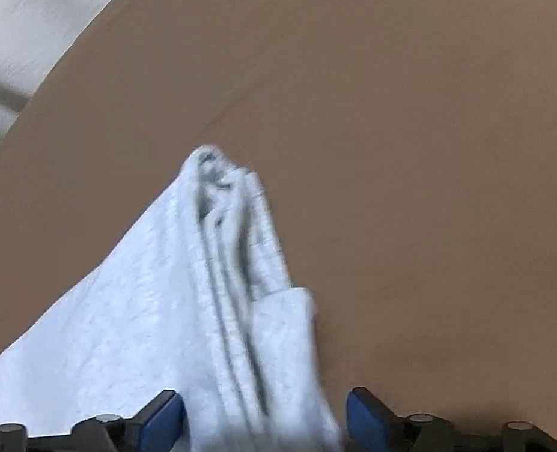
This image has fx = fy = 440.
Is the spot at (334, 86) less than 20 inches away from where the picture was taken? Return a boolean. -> true
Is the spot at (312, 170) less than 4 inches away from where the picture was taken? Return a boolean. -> false
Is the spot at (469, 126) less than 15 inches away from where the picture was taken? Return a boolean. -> true
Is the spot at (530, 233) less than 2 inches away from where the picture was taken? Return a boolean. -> false
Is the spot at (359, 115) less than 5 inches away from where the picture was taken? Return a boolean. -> false
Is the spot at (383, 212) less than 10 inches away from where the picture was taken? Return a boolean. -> true
